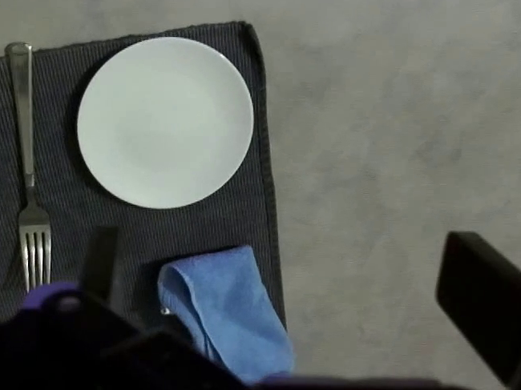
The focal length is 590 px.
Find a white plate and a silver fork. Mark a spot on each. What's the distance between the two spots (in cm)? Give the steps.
White plate: pixel (164, 114), depth ≈ 46.1 cm
Silver fork: pixel (33, 219), depth ≈ 47.5 cm
Difference in the image plane ≈ 13.5 cm
Depth difference = 47.5 - 46.1 = 1.4 cm
Straight-line distance = sqrt(difference in the image plane^2 + depth difference^2) = sqrt(13.5^2 + 1.4^2) = 13.6 cm
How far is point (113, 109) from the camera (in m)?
0.450
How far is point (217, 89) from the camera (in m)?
0.457
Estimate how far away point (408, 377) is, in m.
0.639
